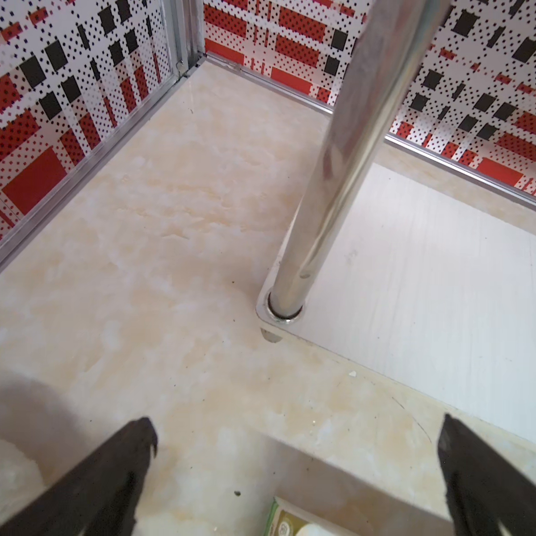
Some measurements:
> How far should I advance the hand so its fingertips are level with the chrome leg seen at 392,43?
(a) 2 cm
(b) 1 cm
(a)
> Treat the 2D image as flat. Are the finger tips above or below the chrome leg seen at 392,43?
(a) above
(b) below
(b)
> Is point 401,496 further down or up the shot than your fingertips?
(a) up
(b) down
(b)
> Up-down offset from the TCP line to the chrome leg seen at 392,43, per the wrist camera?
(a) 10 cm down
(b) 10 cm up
(b)
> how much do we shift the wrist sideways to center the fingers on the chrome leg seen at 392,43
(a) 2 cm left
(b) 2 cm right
(b)
